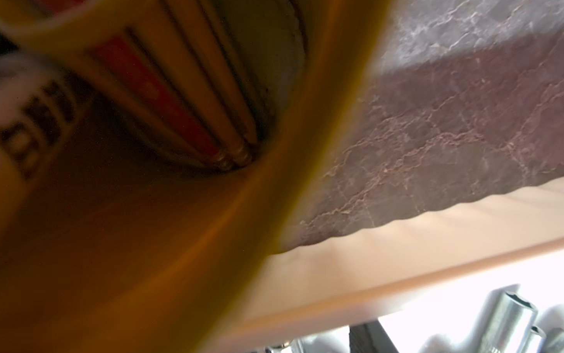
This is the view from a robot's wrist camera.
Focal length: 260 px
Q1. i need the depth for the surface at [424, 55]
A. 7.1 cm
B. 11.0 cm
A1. B. 11.0 cm

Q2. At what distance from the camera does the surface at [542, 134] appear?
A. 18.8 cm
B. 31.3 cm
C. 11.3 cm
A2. C. 11.3 cm

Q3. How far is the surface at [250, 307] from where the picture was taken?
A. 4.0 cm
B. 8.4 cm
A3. B. 8.4 cm

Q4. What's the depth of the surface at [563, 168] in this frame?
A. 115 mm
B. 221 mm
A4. A. 115 mm

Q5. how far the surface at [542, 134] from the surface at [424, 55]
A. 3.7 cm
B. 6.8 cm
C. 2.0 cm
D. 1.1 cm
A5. B. 6.8 cm

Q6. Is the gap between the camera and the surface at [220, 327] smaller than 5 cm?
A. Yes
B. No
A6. B. No

